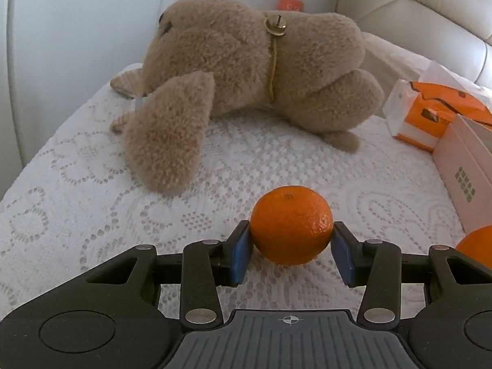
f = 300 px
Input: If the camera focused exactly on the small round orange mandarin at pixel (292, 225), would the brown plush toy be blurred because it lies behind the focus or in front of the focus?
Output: behind the focus
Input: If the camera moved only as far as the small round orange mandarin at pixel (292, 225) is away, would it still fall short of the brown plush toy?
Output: yes
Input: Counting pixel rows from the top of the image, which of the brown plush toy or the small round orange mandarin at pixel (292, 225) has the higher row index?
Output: the small round orange mandarin
